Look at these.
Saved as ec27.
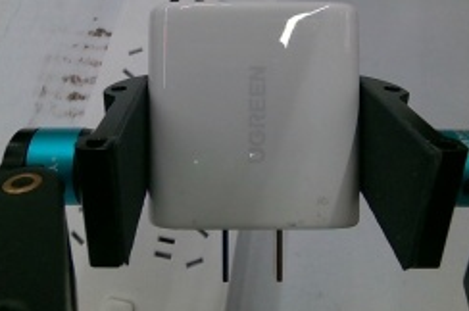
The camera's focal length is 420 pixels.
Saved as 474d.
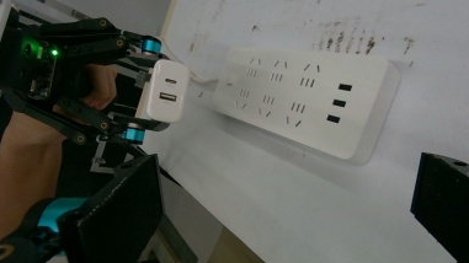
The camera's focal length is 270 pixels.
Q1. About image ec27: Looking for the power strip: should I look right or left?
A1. left

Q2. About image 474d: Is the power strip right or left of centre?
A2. right

